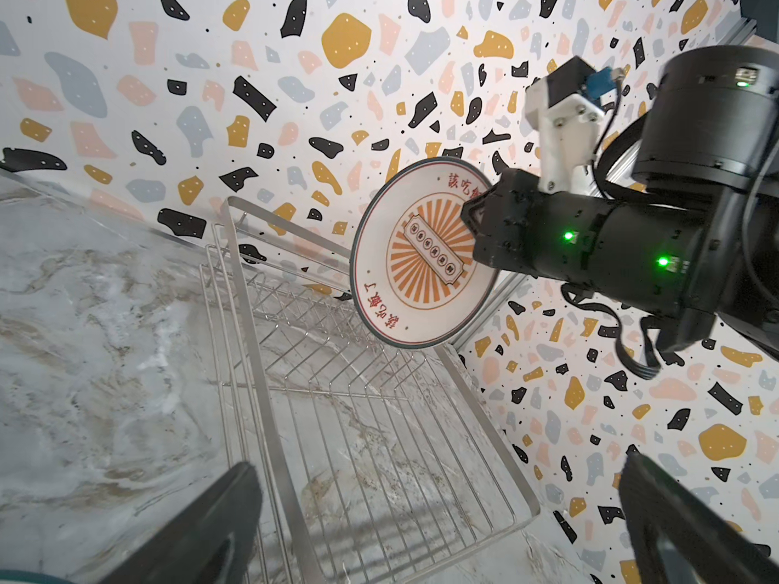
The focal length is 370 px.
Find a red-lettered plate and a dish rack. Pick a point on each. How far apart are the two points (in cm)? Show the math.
Red-lettered plate: at (421, 286), depth ≈ 34.4 cm
Dish rack: at (392, 480), depth ≈ 43.9 cm
Offset across the image ≈ 22.4 cm
Depth offset = 43.9 - 34.4 = 9.5 cm
Straight-line distance = √(offset across the image² + depth offset²) = √(22.4² + 9.5²) = 24.3 cm
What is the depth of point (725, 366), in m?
0.637
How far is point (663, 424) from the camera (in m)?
0.663
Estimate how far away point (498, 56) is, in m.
0.587
